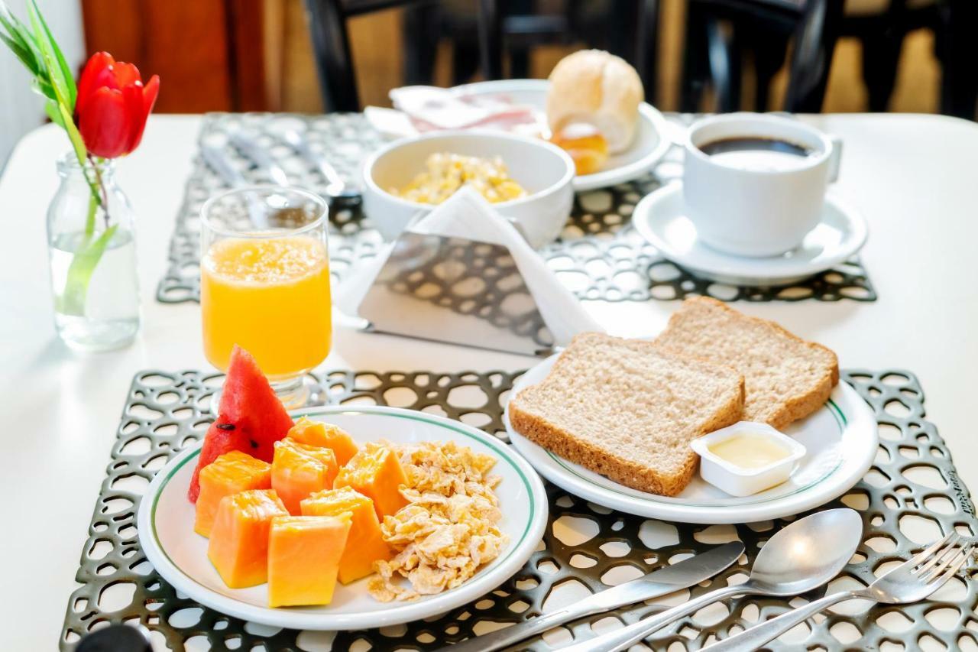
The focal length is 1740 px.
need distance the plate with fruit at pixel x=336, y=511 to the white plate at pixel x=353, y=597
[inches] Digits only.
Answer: 1.6
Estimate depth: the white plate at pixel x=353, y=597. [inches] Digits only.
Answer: 31.1
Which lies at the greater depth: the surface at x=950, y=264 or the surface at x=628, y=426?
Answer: surface at x=950, y=264
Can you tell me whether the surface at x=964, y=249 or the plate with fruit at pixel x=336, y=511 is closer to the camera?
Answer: plate with fruit at pixel x=336, y=511
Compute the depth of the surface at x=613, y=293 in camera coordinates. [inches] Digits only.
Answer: 43.4
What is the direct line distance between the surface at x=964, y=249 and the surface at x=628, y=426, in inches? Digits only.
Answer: 14.7
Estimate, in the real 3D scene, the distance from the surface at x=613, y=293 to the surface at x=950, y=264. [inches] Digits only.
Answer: 9.1
